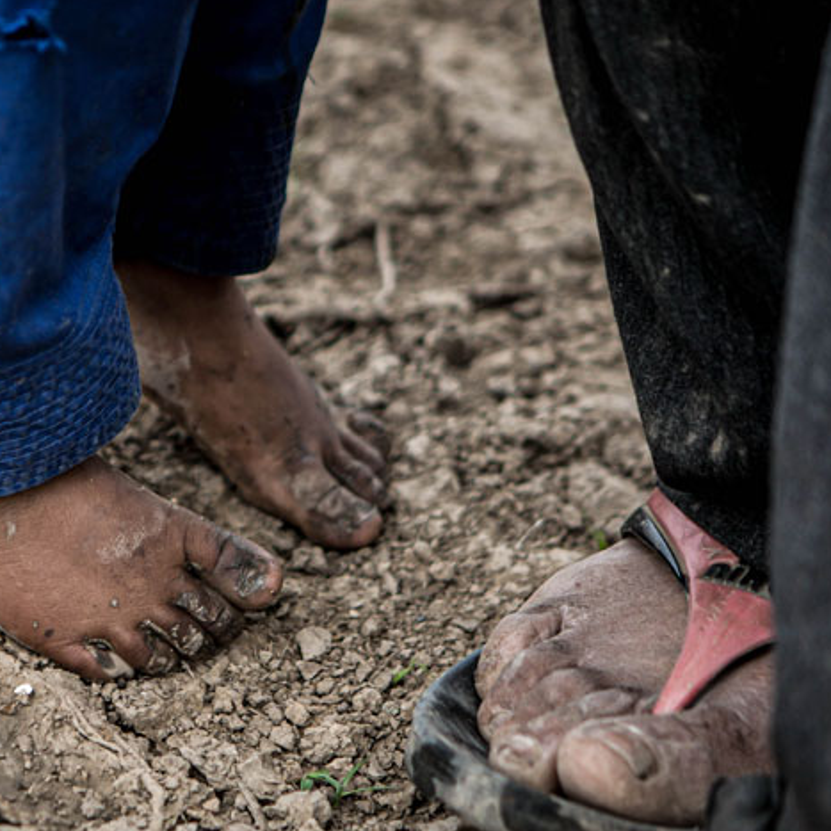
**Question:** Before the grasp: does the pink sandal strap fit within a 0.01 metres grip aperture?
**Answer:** no

